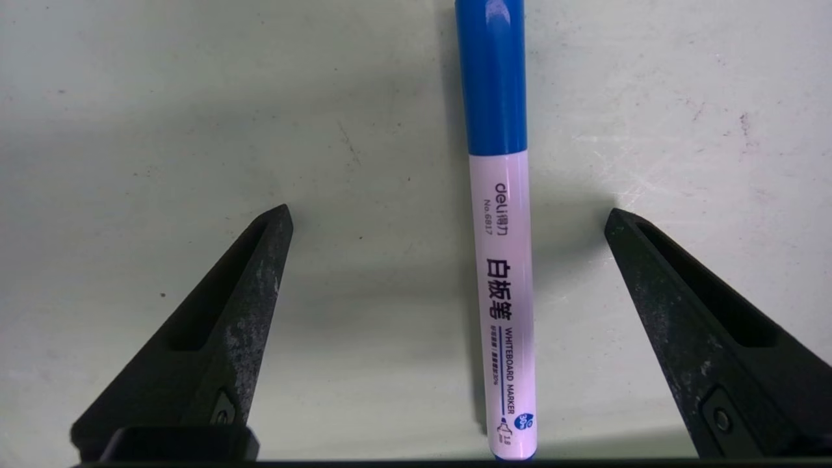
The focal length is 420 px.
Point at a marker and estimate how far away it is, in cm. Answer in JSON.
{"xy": [489, 18], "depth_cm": 9.6}
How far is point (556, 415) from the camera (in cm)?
15.0
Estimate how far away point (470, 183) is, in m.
0.123
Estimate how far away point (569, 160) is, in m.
0.121
